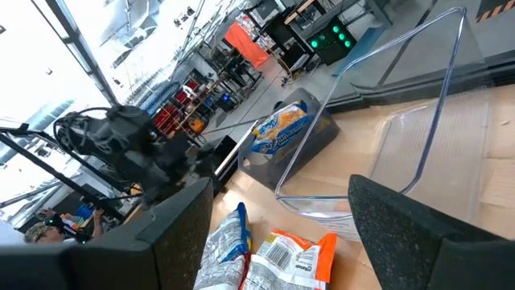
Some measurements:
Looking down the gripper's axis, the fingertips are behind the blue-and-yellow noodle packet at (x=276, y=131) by 38.4 centimetres.
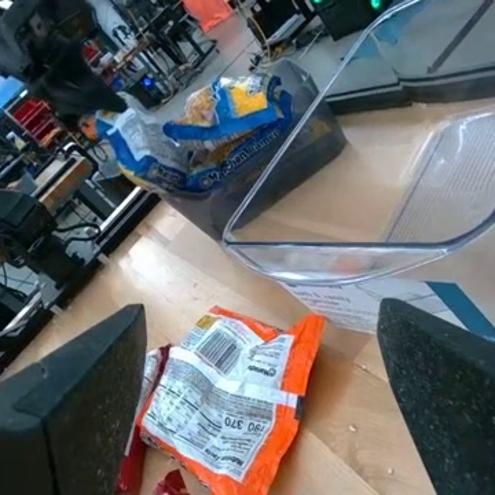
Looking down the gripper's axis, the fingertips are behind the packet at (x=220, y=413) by 13.1 centimetres.
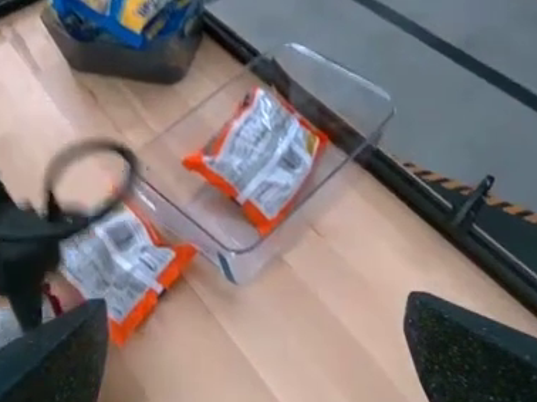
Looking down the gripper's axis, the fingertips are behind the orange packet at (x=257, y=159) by 38.5 centimetres.
